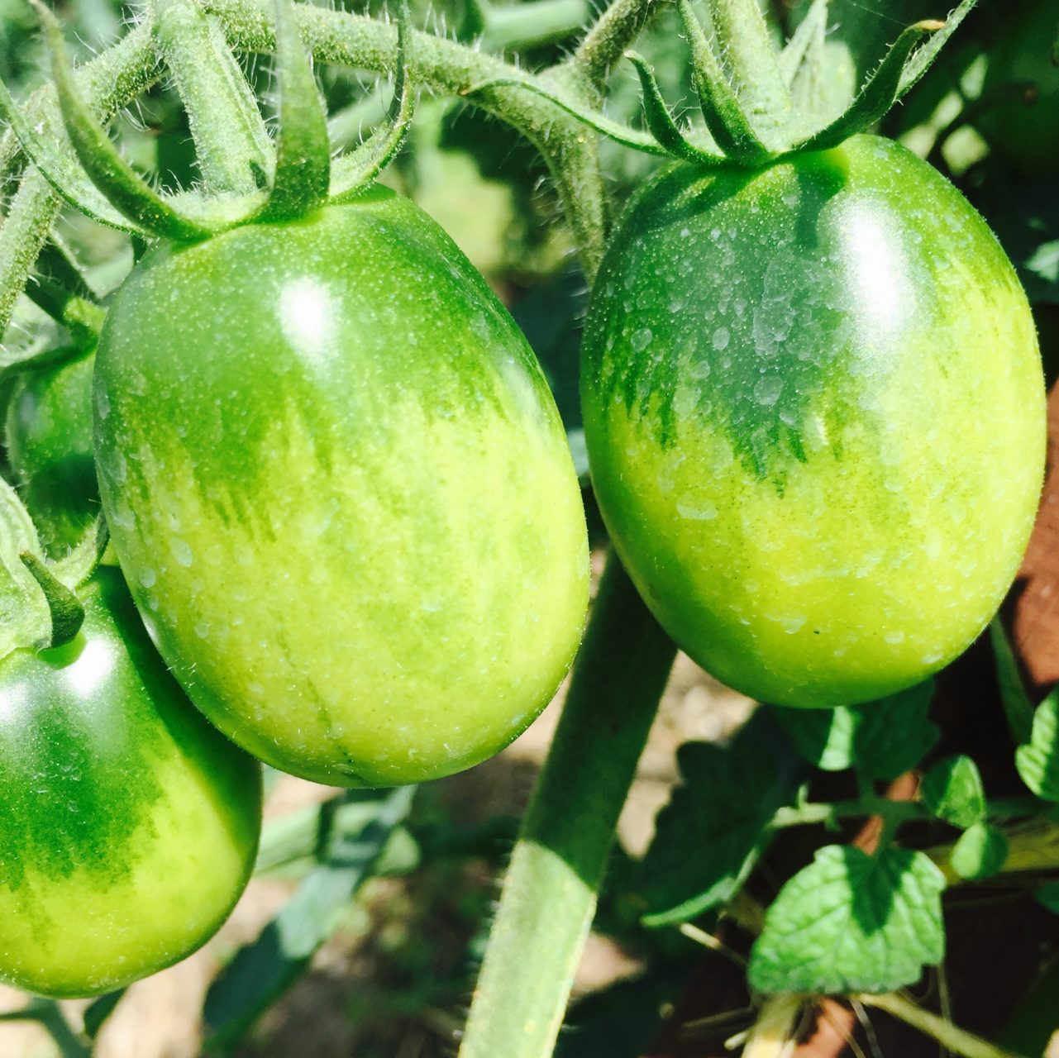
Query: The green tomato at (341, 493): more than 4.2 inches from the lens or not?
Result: Yes
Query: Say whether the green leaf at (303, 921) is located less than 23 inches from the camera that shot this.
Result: Yes
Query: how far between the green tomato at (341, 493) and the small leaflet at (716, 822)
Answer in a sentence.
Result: They're about 3.3 inches apart.
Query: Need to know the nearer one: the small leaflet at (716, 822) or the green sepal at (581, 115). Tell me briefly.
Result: Should be the green sepal.
